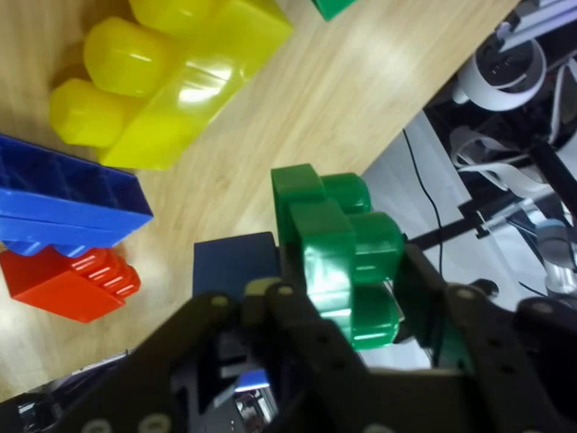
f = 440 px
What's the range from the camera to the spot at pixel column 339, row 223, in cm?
Roughly 15.2 centimetres.
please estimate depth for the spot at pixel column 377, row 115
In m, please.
0.361 metres or so.
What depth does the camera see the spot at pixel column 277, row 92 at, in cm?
I'd say 26.0 centimetres.
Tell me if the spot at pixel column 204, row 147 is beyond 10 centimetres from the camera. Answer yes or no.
Yes.
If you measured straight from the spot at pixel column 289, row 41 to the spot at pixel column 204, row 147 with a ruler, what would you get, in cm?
Approximately 8.5 centimetres.
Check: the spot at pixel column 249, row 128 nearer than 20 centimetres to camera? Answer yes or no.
No.
